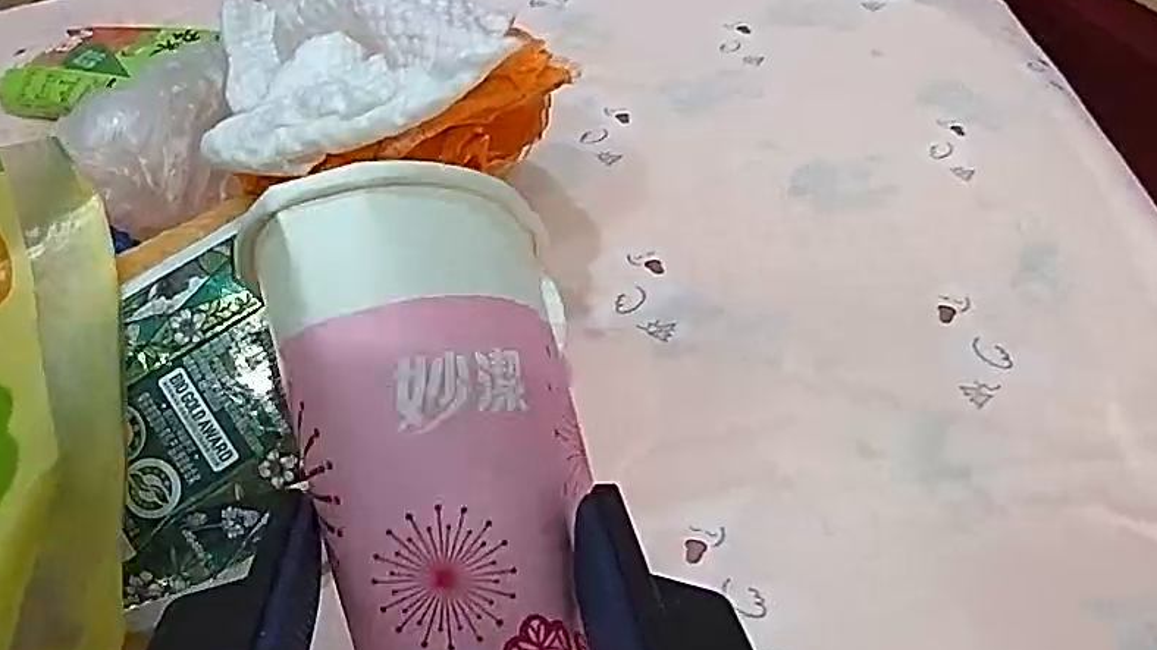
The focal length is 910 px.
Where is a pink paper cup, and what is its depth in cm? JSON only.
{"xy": [416, 317], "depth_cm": 11.6}
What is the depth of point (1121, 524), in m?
0.168
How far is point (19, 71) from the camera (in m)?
0.369
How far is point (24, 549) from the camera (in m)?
0.133
